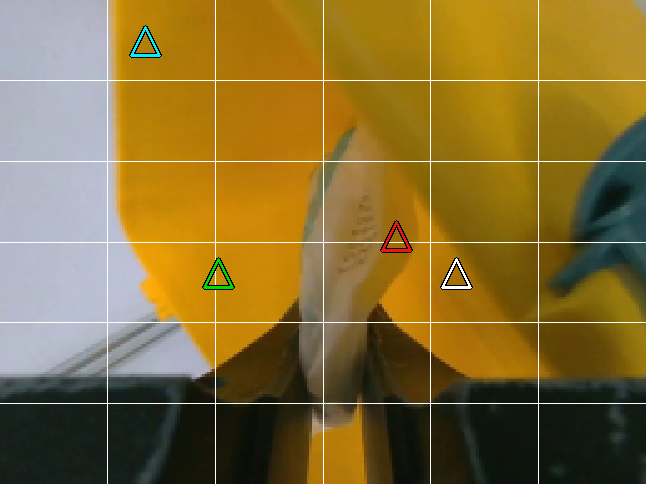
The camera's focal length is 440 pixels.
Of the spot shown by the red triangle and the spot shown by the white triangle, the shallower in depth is the spot shown by the red triangle.
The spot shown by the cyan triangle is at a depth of 10.5cm.
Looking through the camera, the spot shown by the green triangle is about 19.7cm away.
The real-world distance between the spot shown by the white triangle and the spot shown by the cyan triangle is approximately 17.4cm.
